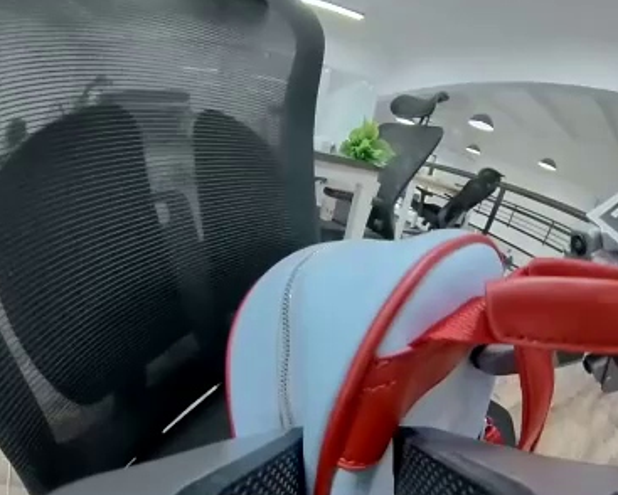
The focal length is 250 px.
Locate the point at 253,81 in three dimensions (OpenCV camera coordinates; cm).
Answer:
(-7.7, -21.6, 32.0)

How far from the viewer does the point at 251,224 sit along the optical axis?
336 millimetres

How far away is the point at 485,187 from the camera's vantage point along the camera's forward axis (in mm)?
2144

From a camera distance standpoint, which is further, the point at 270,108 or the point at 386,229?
the point at 386,229

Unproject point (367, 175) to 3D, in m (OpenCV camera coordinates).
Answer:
(0.192, -0.248, 0.854)

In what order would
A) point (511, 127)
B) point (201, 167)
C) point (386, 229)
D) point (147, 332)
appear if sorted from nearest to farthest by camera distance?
point (147, 332), point (201, 167), point (386, 229), point (511, 127)

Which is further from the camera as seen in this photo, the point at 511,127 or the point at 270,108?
the point at 511,127

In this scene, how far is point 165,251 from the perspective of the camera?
0.25 meters

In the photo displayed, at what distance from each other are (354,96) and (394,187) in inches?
192.12

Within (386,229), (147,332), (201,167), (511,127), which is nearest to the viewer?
(147,332)

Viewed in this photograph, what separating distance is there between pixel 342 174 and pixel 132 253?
707 millimetres

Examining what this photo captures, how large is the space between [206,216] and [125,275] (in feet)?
0.34

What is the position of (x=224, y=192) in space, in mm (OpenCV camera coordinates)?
(-98, -65, 302)

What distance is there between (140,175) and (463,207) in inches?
108.23

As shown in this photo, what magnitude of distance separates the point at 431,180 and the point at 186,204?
8.712ft

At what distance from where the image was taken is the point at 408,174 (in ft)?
3.69

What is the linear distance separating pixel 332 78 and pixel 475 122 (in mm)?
2992

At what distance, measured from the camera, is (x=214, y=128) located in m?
0.28

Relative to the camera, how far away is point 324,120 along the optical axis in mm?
5377

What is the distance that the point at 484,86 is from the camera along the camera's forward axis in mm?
2683

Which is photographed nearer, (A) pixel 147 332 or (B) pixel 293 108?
(A) pixel 147 332

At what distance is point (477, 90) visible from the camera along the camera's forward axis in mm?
2854

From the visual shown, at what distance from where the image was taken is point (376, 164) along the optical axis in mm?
835
